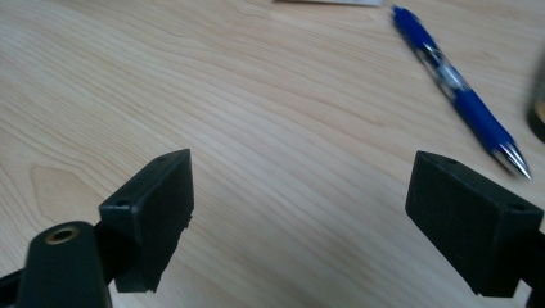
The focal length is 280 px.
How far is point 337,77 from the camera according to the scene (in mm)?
181

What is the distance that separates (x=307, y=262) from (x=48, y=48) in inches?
9.49

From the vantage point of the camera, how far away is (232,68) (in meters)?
0.19

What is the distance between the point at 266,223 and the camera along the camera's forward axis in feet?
0.43

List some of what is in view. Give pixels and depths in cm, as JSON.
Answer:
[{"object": "pen", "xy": [450, 82], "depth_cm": 16.3}]

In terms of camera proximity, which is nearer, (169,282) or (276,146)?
(169,282)

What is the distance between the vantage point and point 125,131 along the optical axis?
163 mm

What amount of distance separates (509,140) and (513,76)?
0.217ft

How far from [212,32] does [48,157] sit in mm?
137

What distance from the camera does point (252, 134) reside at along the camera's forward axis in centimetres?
15.8

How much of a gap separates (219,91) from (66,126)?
94 millimetres

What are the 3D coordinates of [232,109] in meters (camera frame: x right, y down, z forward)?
(-0.024, -0.027, 0.169)

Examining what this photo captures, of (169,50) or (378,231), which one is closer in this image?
(378,231)

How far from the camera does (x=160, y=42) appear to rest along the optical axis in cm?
20.8

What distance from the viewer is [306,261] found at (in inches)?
4.74

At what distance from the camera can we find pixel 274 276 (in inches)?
4.62

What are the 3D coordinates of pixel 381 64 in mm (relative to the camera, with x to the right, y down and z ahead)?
(73, -60, 186)

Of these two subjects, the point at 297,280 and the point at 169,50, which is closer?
the point at 297,280
